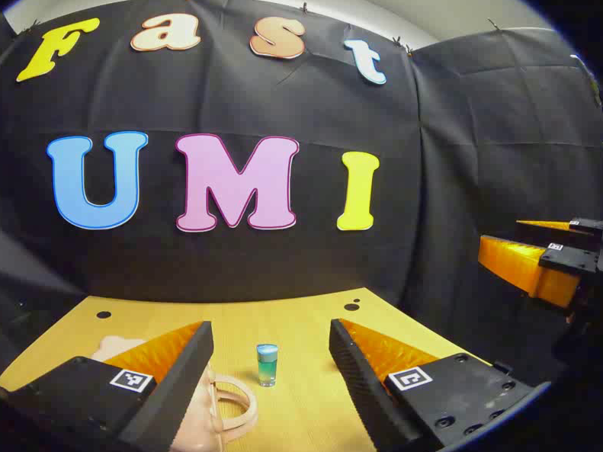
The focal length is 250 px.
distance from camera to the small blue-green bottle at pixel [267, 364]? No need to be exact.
Roughly 383 mm from the viewpoint.
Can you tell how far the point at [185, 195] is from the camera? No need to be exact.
That's 636 mm.
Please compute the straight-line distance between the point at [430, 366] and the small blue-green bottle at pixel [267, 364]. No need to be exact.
Somewhere around 400 mm.
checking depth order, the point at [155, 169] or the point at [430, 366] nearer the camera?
The point at [430, 366].
